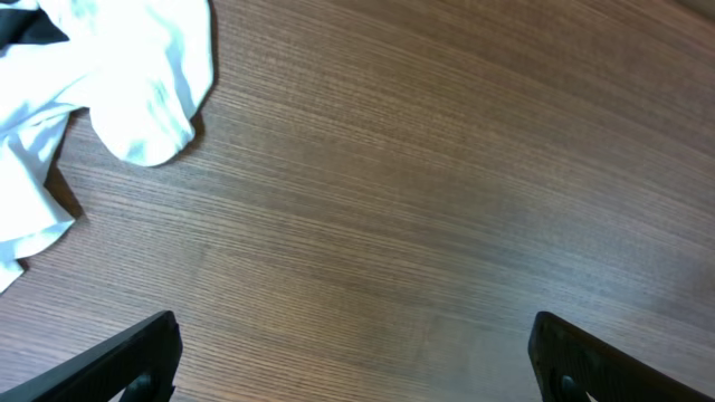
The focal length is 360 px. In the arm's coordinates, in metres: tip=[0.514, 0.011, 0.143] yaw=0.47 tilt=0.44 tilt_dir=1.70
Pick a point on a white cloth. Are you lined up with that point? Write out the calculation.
White cloth: at (130, 70)
Where the gripper would land: (321, 242)
Error right in the image: about -0.112 m
Error up in the image: about 0.104 m
Image right, in the arm's axes = (cos(yaw), sin(yaw)) = (cos(0.47), sin(0.47)) = (0.892, 0.453)
Image up, in the arm's axes = (-sin(yaw), cos(yaw)) = (-0.453, 0.892)
Move = error right * image right + error up * image up = -0.112 * (0.892, 0.453) + 0.104 * (-0.453, 0.892) = (-0.147, 0.042) m
Target = tip + move = (0.514, 0.011) + (-0.147, 0.042) = (0.367, 0.053) m
Distance to move = sqrt((-0.147)^2 + 0.042^2) = 0.153 m
Lined up (within 0.02 m)? 0.153 >= 0.02, so no
